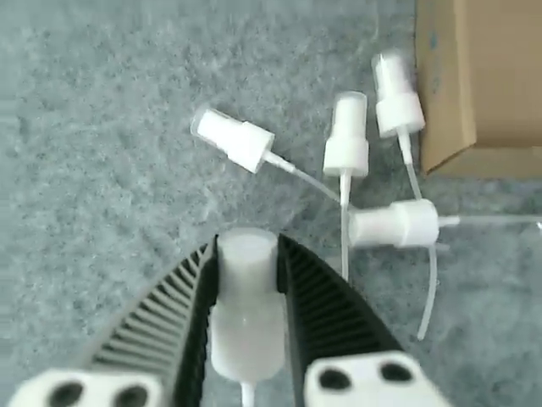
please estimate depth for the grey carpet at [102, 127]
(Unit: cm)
23.3 centimeters.
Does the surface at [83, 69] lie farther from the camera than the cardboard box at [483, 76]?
yes
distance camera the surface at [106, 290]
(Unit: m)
About 0.210 meters from the camera.
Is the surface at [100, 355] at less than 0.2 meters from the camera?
yes
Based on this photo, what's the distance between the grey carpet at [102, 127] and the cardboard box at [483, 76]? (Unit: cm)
It comes to 20.5 centimeters.
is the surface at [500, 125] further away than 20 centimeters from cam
no
